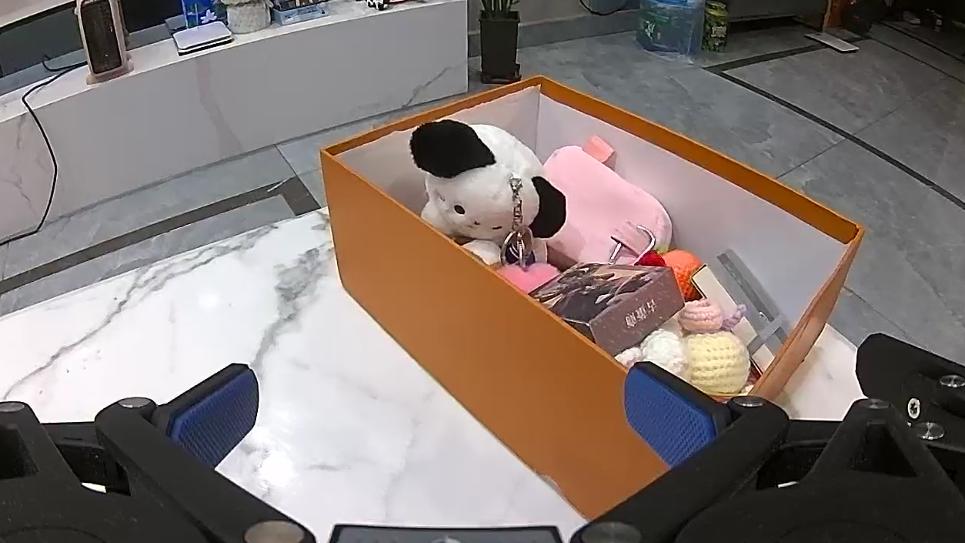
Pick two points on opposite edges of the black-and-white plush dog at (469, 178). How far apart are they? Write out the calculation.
Real size ~ 11.5 cm
Opposite edges: (410, 138), (553, 237)
Size in pixels = sqrt((553 - 410)**2 + (237 - 138)**2) = 174 px
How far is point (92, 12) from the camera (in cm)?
106.9
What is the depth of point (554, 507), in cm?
28.4
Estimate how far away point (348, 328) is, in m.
0.400
